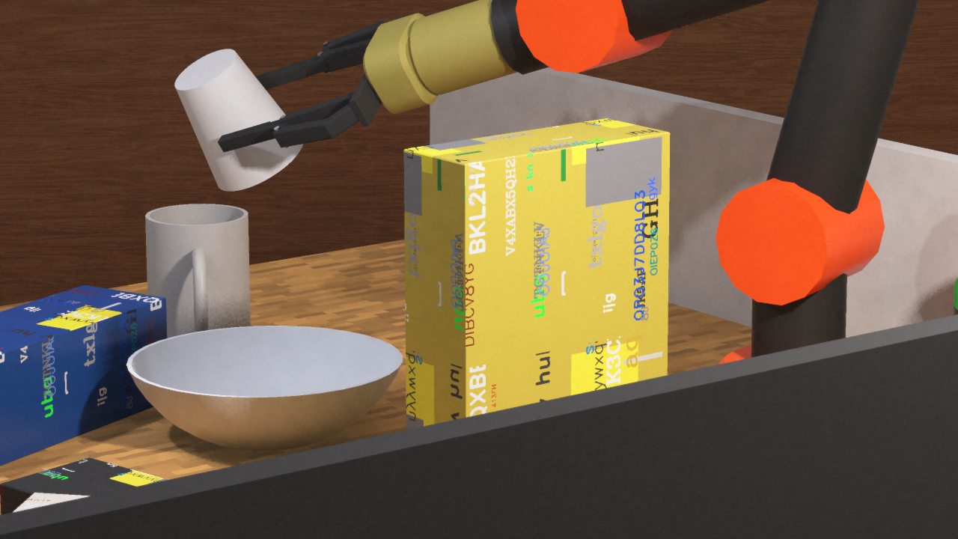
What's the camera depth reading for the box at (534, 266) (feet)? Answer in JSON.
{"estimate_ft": 6.0}
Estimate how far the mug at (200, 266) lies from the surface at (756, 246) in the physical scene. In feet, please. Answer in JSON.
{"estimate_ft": 1.3}
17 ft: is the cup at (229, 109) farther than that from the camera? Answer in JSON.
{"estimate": false}
